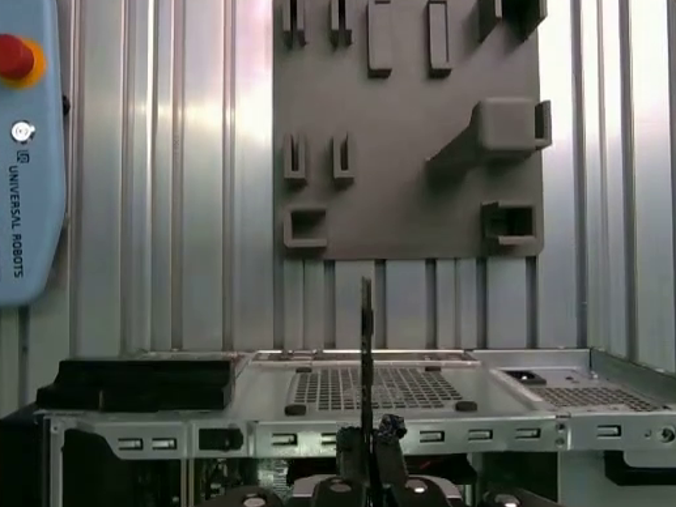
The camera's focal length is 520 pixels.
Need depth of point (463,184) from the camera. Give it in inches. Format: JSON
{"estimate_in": 15.7}
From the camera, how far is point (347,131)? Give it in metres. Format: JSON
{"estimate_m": 0.398}
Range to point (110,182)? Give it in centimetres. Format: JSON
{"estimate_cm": 39.9}
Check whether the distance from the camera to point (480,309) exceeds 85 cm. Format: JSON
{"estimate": false}
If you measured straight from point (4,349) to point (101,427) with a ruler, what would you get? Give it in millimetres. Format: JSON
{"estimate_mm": 226}
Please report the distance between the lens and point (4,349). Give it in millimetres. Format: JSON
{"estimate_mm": 397}
